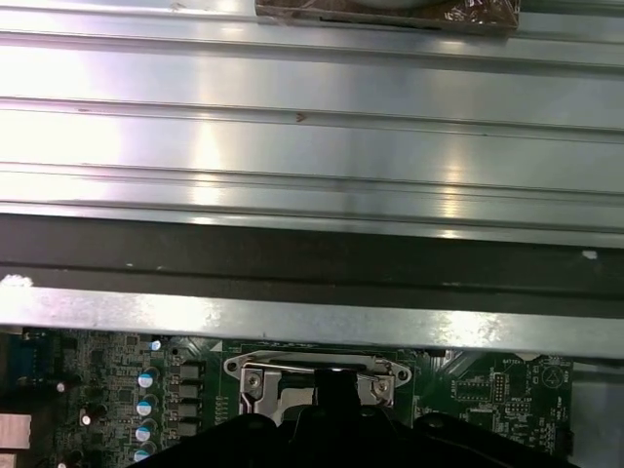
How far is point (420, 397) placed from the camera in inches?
8.39

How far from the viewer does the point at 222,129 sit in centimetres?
24.0

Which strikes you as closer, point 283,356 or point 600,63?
point 283,356

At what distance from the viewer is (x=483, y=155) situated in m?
0.24

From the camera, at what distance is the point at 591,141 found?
0.24m

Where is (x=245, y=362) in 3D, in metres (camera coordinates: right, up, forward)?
(-0.035, -0.067, 0.210)

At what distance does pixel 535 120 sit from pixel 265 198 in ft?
0.57

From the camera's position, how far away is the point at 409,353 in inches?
8.36

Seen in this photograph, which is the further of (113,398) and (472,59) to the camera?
(472,59)

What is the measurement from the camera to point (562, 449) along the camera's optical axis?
21.3 cm

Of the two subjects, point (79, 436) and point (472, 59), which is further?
point (472, 59)

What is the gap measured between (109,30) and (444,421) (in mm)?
273

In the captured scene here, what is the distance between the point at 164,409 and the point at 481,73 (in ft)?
0.89

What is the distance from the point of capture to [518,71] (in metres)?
0.24

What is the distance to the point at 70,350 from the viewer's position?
0.21 meters

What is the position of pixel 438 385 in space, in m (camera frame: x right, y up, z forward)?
(0.071, -0.082, 0.213)

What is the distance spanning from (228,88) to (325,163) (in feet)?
0.25

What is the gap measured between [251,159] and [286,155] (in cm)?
2.2

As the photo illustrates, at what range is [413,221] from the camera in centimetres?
24.5

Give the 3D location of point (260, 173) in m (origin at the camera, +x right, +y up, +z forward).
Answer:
(-0.030, 0.041, 0.242)

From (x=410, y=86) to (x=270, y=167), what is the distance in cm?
10.0
